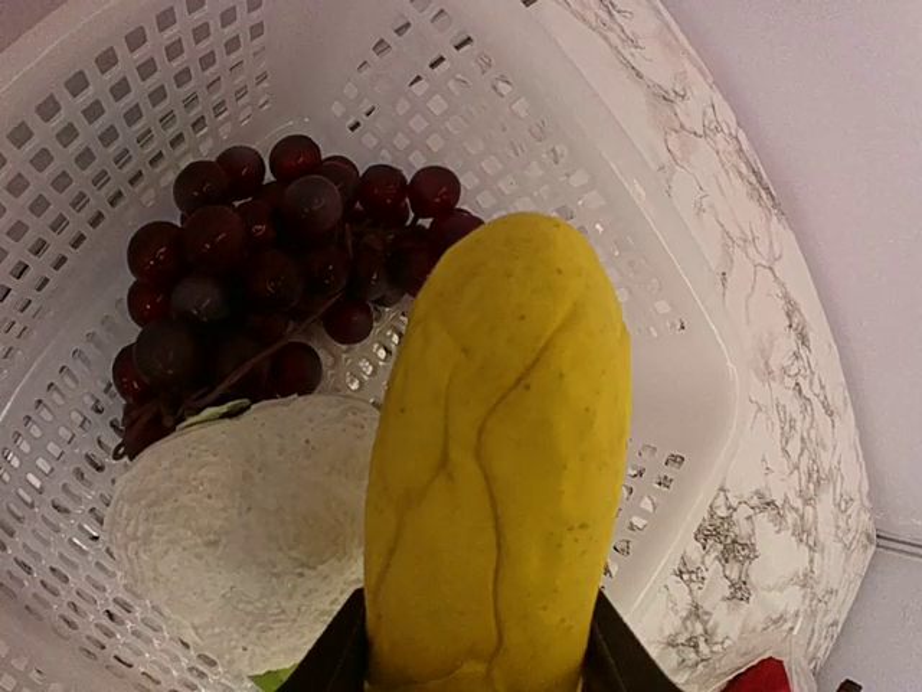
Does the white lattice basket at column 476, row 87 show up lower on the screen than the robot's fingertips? no
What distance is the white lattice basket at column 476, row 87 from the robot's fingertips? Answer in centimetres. 15.6 centimetres
